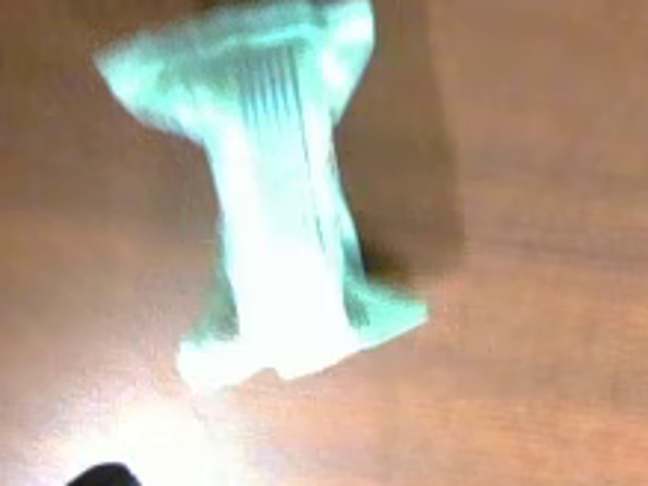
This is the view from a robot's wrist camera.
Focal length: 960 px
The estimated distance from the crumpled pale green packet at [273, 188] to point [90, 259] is 4 in.
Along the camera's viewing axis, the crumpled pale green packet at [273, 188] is 11 in out.
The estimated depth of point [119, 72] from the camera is 12 in.
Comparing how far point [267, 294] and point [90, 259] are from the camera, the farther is point [90, 259].
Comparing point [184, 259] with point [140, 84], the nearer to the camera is point [140, 84].
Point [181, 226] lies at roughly 14 in from the camera.
